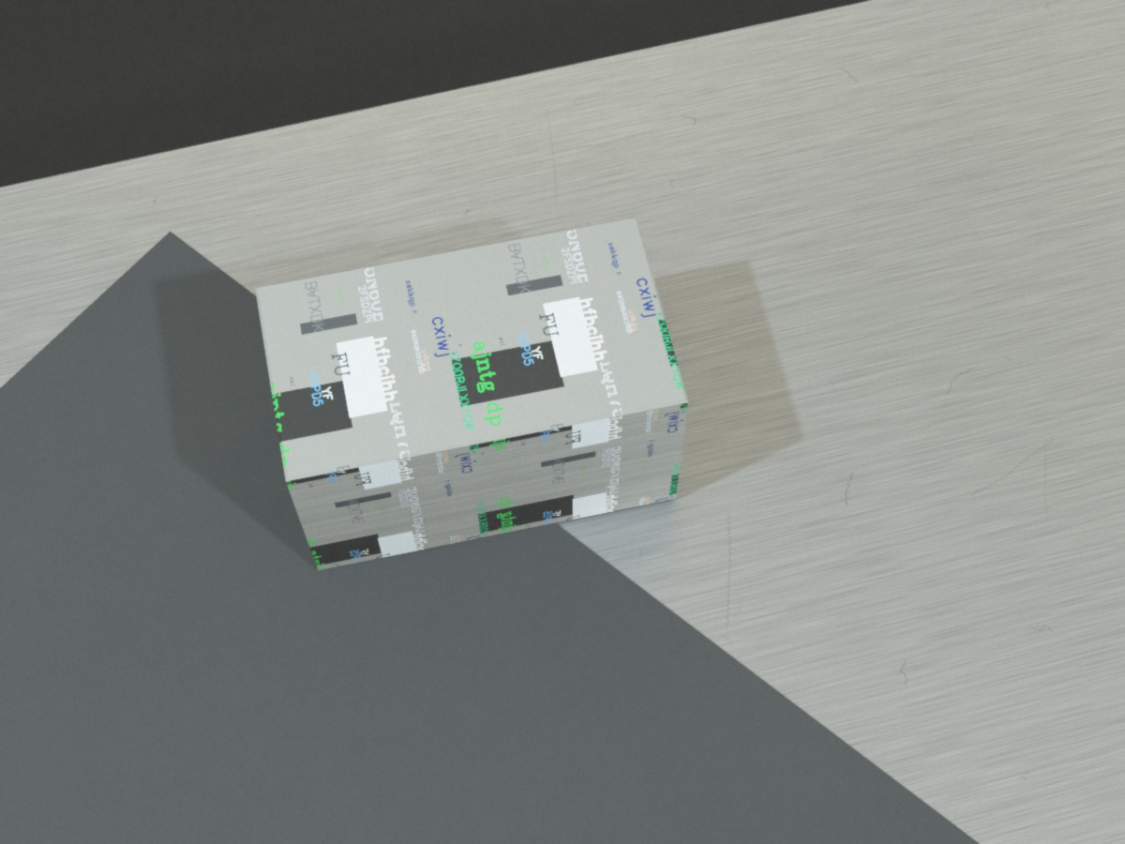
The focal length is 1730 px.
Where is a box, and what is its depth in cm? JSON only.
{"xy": [473, 392], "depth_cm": 52.5}
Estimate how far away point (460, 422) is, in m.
0.521
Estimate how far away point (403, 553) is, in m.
0.582
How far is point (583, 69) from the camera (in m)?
0.672
